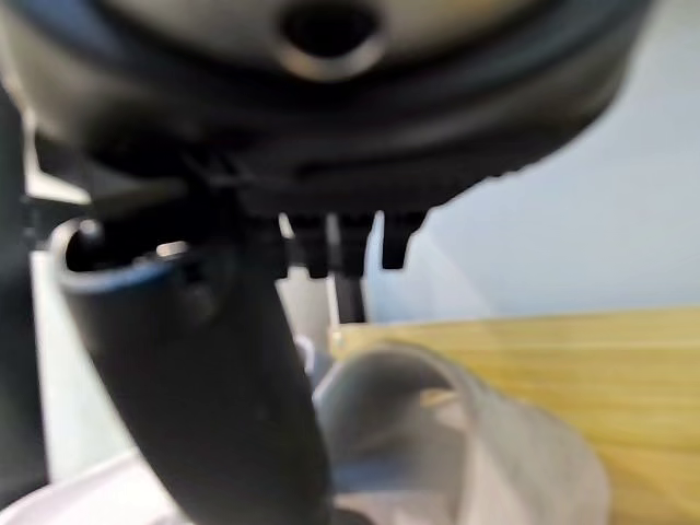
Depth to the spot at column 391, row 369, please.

17.2 cm

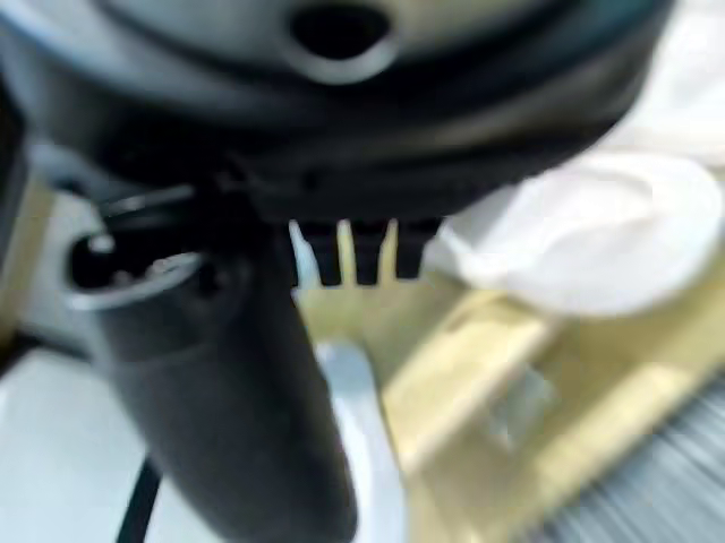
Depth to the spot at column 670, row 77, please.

18.3 cm

